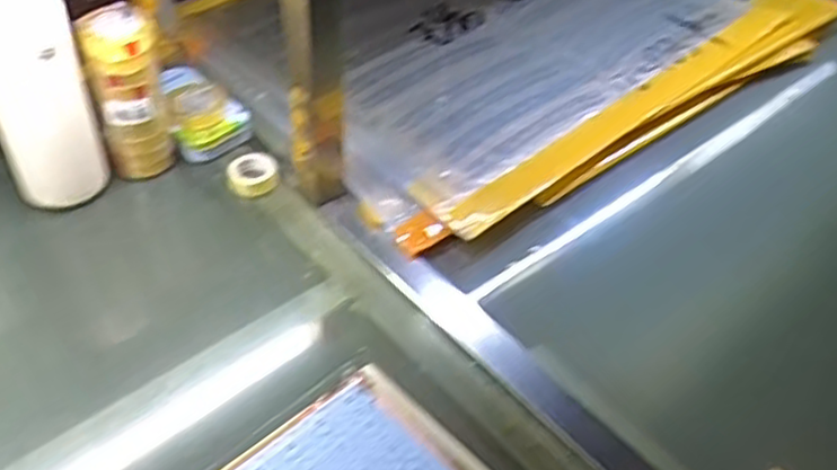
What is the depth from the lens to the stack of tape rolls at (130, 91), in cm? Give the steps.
Edges: (107, 5), (153, 177)
True size across the view ≈ 14.3 cm
Apparent size = √((153 − 107)² + (177 − 5)²) = 178 px
Focal length ≈ 810 px
Distance from the camera = focal length × true size ÷ apparent size = 810 × 14.3 ÷ 178 = 65.1 cm
